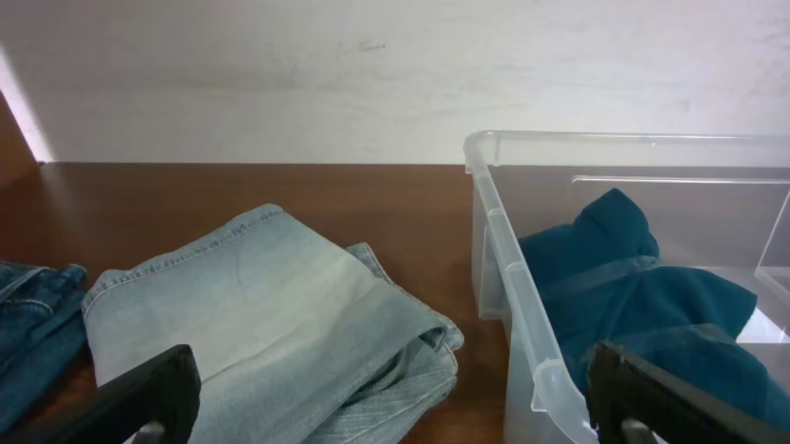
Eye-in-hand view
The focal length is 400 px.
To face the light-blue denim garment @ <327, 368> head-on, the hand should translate 4.1 centimeters left and 11.4 centimeters down.
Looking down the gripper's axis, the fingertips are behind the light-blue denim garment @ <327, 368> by 10.9 centimeters.
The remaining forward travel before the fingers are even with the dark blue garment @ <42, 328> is 14.5 centimeters.
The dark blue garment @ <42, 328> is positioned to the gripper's left.
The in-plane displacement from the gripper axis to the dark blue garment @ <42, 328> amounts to 24.8 centimeters left and 11.7 centimeters down.
